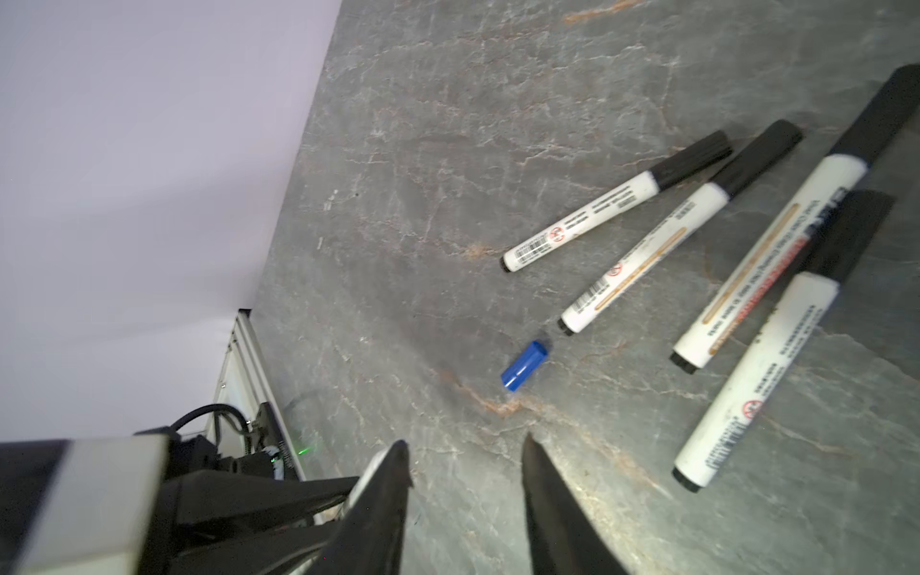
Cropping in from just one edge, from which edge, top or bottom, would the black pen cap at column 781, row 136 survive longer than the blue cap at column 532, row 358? bottom
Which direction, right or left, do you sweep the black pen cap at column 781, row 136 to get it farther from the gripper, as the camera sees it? right
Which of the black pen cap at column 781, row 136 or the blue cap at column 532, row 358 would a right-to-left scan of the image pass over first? the black pen cap
